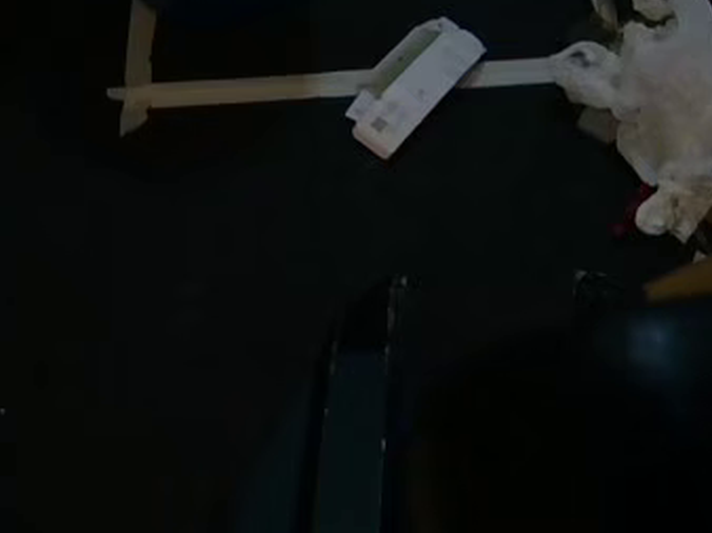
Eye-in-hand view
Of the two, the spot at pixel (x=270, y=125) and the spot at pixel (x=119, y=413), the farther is the spot at pixel (x=270, y=125).
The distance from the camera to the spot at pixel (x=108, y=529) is 66.0 cm.
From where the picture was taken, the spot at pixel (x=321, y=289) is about 73.1 cm away.
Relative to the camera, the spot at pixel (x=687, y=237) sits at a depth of 72.9 cm.
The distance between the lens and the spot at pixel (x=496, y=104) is 80.7 cm.
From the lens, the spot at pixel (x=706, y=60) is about 70.3 cm away.
